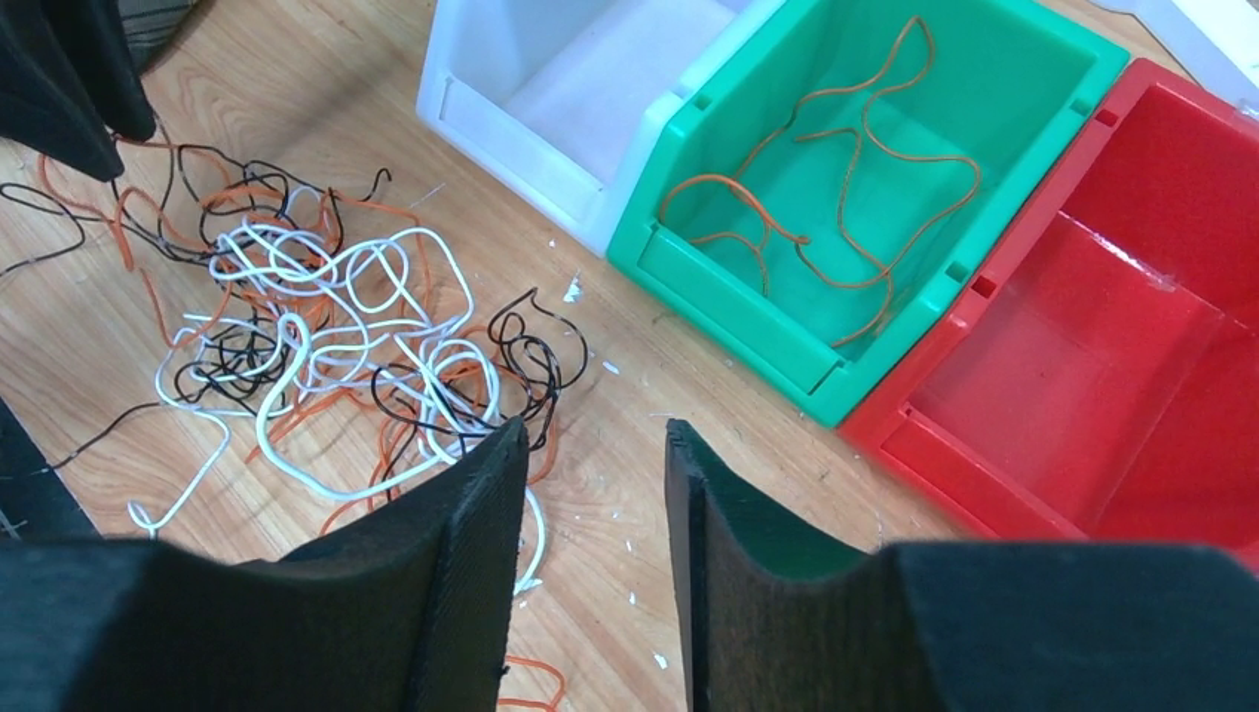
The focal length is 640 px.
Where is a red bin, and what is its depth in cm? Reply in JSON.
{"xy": [1060, 414], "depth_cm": 27.9}
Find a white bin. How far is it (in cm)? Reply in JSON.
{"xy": [557, 82], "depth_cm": 34.2}
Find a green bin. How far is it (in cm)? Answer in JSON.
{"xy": [1016, 82], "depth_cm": 27.3}
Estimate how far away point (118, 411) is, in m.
0.296
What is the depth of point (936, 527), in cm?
26.9
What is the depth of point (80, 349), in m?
0.307
